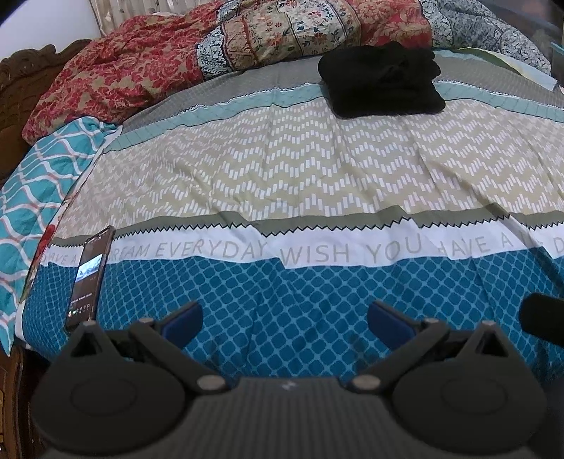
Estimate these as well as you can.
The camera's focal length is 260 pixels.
> Is pixel (104,157) less than 40 in from the camera? True or false?
True
> From pixel (104,157), how far is pixel (359,24)? Tell me briefly.
That's roughly 27.3 in.
> Which is the closer of the two, pixel (359,24) or pixel (194,217)? Tell me briefly.
Pixel (194,217), I think.
> how far between pixel (399,171) and pixel (240,270)
Tell me briefly.
Around 7.9 in.
> How much extra depth does pixel (307,142) have over pixel (240,270)? Tell me briefly.
Roughly 3.8 in farther from the camera.
> What depth does the camera see pixel (399,171) at? Tell me briefly.
10.5 in or so.
> Camera-to-pixel (408,347) range? Tell me briefly.
I'd estimate 2.9 in.
